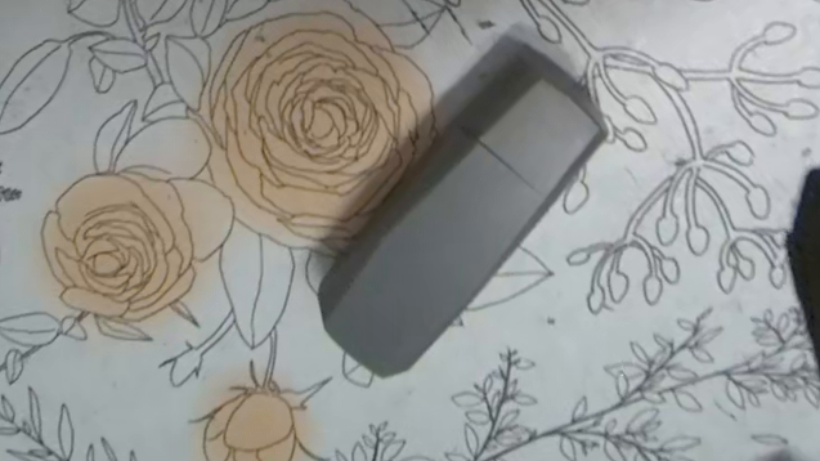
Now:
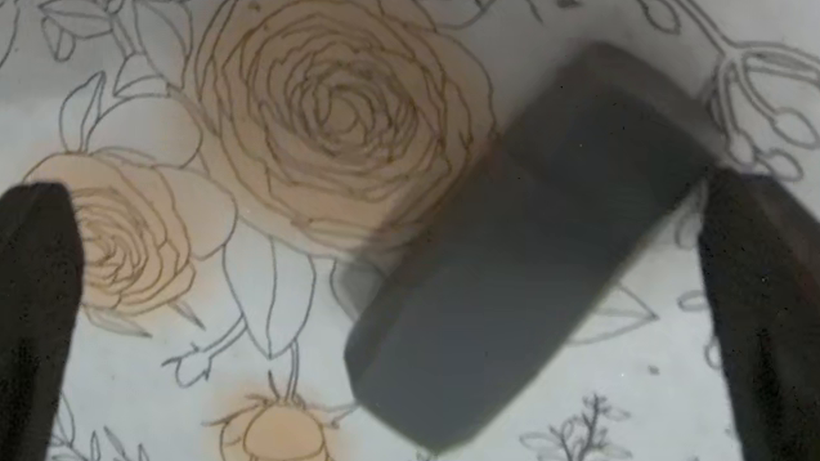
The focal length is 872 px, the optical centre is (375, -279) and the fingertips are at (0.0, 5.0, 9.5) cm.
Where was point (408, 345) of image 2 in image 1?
[371, 300]
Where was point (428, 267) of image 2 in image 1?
[386, 234]
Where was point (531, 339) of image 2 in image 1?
[462, 286]
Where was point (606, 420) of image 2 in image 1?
[517, 371]
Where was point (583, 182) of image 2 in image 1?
[505, 156]
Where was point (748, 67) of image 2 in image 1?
[607, 65]
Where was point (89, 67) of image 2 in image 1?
[124, 97]
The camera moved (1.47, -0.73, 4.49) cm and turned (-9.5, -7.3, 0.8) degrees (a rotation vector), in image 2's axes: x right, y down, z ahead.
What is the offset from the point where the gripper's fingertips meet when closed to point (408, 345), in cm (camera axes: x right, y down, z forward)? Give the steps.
In image 1: (371, 300)
Lens distortion: small
Corrected for the turn = (371, 300) rotated by (9.5, 7.3, -0.8) degrees = (485, 113)
Disparity in y = 113 - 345 = -232 px
Pixels from centre = 113 - (-279) = 392 px
Depth = (focal length × move down - pixels from centre × move ahead) / disparity = (872 × (-0.73) - 392 × 4.49) / (-232) = (-636.56 - 1760.08) / (-232) = -2396.64 / (-232) = 10.3 cm
Right of the camera ≈ 0.4 cm
Down from the camera ≈ 6.9 cm
Offset = (right, down, depth) - fingertips = (0.4, 6.9, 10.3) - (0.0, 5.0, 9.5) = (0.4, 1.9, 0.8) cm
If I closed now, would that point be between the fingertips? no
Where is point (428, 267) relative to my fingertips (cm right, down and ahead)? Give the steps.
In image 1: (386, 234)
Lens distortion: small
Corrected for the turn = (386, 234) rotated by (9.5, 7.3, -0.8) degrees = (499, 58)
Disparity in y = 58 - 267 = -209 px
Pixels from centre = 58 - (-279) = 337 px
Depth = (focal length × move down - pixels from centre × move ahead) / disparity = (872 × (-0.73) - 337 × 4.49) / (-209) = (-636.56 - 1513.13) / (-209) = -2149.69 / (-209) = 10.3 cm
Right of the camera ≈ 0.6 cm
Down from the camera ≈ 6.0 cm
Offset = (right, down, depth) - fingertips = (0.6, 6.0, 10.3) - (0.0, 5.0, 9.5) = (0.6, 1.0, 0.8) cm
If I closed now, would that point be between the fingertips? maybe
